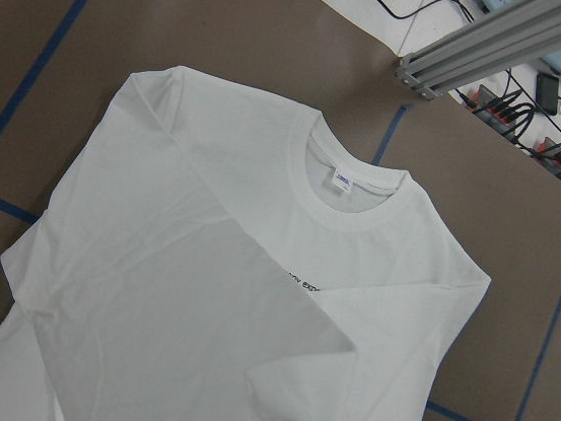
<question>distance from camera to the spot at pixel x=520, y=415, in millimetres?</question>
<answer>712 millimetres</answer>
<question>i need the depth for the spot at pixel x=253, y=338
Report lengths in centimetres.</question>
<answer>25.7 centimetres</answer>
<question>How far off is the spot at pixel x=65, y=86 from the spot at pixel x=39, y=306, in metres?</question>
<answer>0.234 metres</answer>
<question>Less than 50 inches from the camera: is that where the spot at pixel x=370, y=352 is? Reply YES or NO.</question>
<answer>YES</answer>
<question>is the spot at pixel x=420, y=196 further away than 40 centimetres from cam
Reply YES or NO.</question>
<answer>YES</answer>
